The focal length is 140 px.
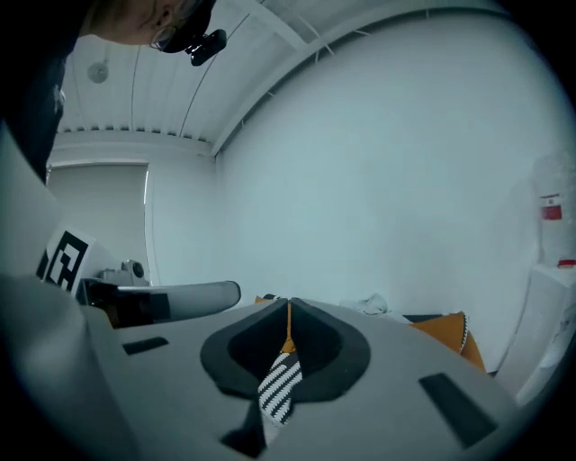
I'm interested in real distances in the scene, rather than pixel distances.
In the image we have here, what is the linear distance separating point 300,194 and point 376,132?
2.102 ft

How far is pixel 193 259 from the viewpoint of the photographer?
5.283 ft

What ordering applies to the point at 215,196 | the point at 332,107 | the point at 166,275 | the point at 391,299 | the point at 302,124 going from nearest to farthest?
the point at 391,299 < the point at 332,107 < the point at 302,124 < the point at 166,275 < the point at 215,196

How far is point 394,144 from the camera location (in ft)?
1.772

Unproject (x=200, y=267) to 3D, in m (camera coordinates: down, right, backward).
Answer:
(0.508, -1.227, -1.655)

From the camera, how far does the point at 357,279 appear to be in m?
0.739

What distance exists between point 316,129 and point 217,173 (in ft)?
6.059

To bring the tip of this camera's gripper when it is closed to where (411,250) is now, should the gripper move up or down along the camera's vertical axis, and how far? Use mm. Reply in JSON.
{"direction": "down", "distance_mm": 45}

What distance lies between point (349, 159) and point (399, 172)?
0.293m

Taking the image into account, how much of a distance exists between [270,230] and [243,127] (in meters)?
1.479

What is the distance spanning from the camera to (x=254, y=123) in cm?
135.2

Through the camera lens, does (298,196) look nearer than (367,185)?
No

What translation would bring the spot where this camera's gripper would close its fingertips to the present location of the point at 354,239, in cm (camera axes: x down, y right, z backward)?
(-0.7, 38.7, -64.2)

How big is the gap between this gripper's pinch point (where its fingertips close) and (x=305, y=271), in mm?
928

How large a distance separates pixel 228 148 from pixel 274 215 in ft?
5.044

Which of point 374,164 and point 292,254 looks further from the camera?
point 292,254

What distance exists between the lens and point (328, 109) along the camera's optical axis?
0.761m

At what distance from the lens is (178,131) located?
141.5cm

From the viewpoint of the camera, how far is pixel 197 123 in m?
1.428

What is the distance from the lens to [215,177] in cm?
200.7

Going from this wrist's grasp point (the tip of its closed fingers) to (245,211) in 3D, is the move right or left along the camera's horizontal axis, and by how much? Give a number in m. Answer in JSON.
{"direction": "left", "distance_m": 0.489}

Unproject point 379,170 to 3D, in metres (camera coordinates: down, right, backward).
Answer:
(-0.328, 0.488, -0.620)

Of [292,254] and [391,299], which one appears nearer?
[391,299]

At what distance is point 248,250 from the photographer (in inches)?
58.23

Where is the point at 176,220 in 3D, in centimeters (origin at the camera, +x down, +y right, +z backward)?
(-15.0, -151.6, -153.1)

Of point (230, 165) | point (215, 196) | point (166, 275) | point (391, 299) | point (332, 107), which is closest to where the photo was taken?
point (391, 299)

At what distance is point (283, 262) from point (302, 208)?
488 mm
